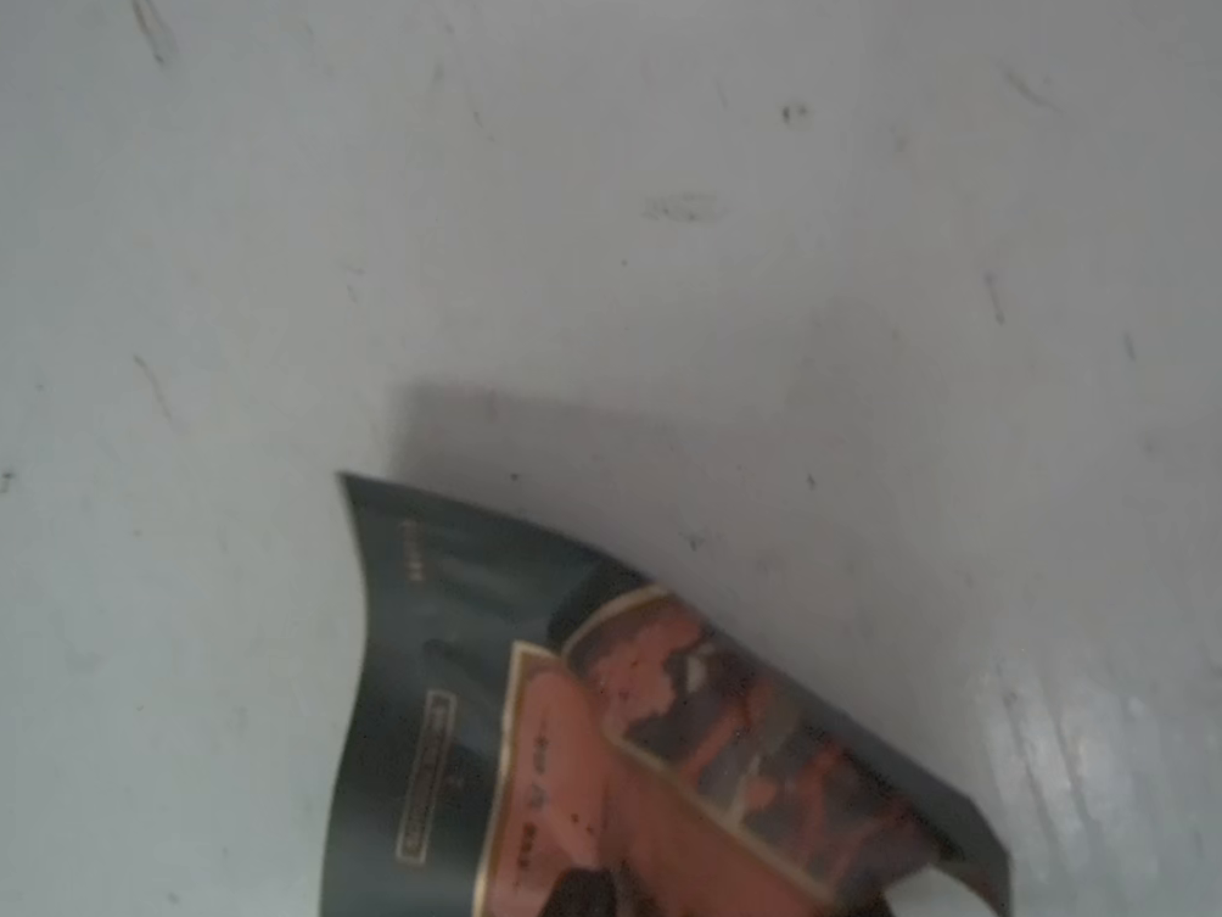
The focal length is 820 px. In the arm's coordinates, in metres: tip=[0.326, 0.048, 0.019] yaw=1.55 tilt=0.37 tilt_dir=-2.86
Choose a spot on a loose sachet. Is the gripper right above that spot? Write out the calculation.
Loose sachet: at (572, 738)
Going straight down, the gripper lands at: (669, 886)
Error right in the picture ≈ -0.010 m
Error up in the picture ≈ 0.020 m
Picture right, in the arm's axes = (cos(yaw), sin(yaw)) = (cos(1.55), sin(1.55)) = (0.021, 1.000)
Picture up, in the arm's axes = (-sin(yaw), cos(yaw)) = (-1.000, 0.021)
Move = error right × picture right + error up × picture up = -0.010 × (0.021, 1.000) + 0.020 × (-1.000, 0.021) = (-0.020, -0.010) m
Goal = tip + move = (0.326, 0.048) + (-0.020, -0.010) = (0.306, 0.038) m
Length of the move = √((-0.020)² + (-0.010)²) = 0.022 m
Lined up (within 0.02 m)? 0.022 ≥ 0.02, so no
